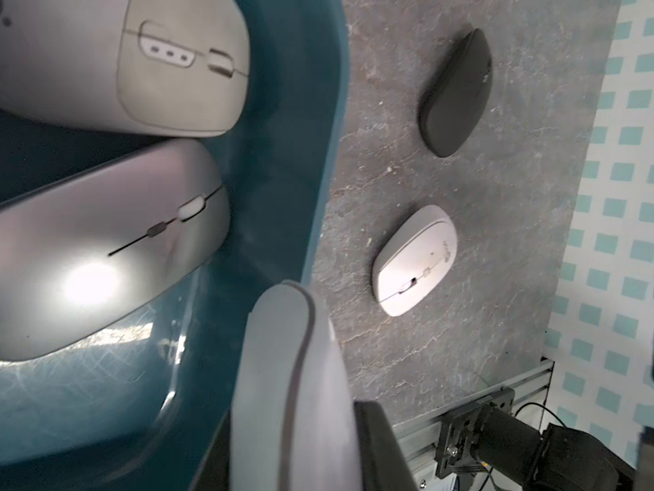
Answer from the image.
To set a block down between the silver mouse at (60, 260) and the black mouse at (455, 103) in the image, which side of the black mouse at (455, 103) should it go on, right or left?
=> Left
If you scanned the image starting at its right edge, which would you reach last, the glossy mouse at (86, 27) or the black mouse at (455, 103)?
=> The glossy mouse
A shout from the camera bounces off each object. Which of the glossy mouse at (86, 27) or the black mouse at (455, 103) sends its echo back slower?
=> The black mouse
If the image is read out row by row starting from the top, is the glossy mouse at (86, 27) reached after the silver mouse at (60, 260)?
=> No
